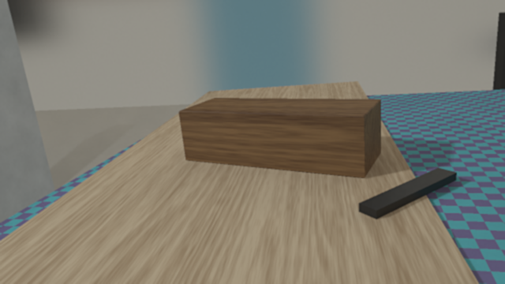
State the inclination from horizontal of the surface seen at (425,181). About 0°
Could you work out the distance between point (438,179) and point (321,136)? About 8.2 cm
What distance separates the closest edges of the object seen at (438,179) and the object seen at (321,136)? About 3.1 cm
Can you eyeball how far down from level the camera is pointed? About 17°
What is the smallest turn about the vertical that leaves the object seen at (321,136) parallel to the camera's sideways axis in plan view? About 28°
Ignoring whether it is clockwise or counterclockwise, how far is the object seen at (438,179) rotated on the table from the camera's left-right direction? About 34°
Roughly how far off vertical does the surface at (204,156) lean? About 0°
